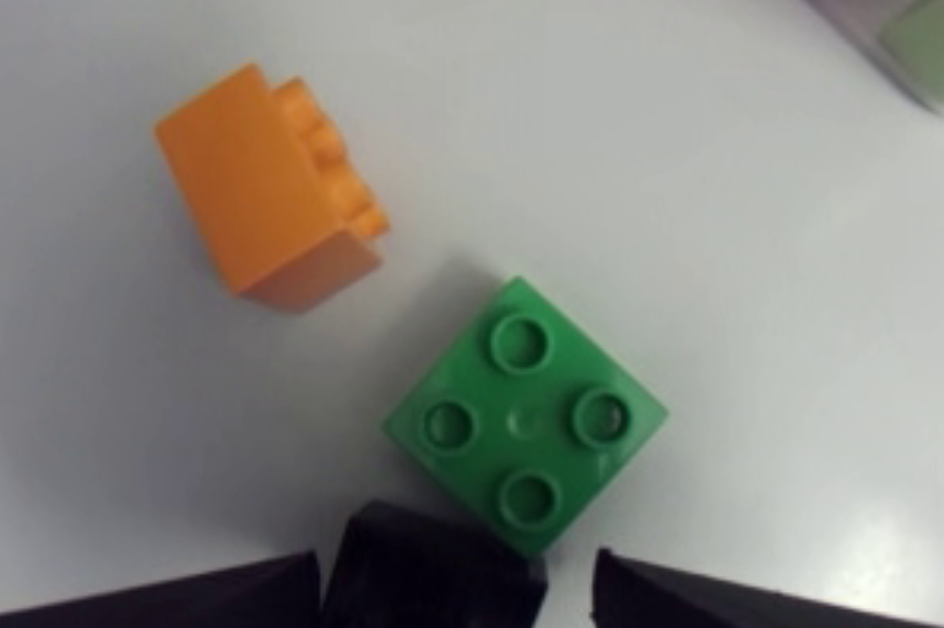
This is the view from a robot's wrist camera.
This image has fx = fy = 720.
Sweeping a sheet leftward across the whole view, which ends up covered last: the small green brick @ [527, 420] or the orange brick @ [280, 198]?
the orange brick
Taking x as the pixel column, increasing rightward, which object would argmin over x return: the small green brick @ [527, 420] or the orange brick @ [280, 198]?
the orange brick
